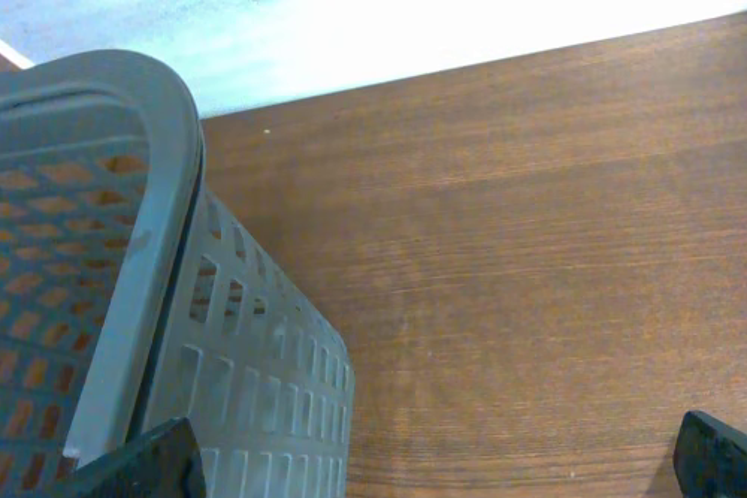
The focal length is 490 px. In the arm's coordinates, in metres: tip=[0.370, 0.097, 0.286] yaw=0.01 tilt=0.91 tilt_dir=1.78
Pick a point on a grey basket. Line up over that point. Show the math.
Grey basket: pixel (138, 320)
Spot straight below the gripper: (535, 478)
Offset right in the picture ≈ -0.094 m
Offset up in the picture ≈ 0.035 m
Picture right, in the arm's axes = (cos(yaw), sin(yaw)) = (cos(0.01), sin(0.01)) = (1.000, 0.010)
Picture up, in the arm's axes = (-sin(yaw), cos(yaw)) = (-0.010, 1.000)
Move = offset right · picture right + offset up · picture up = -0.094 · (1.000, 0.010) + 0.035 · (-0.010, 1.000) = (-0.094, 0.034) m
New position = tip + move = (0.370, 0.097) + (-0.094, 0.034) = (0.276, 0.131) m
Length of the move = √((-0.094)² + 0.034²) = 0.100 m
Lined up before moving (within 0.02 m)? 0.100 ≥ 0.02, so no
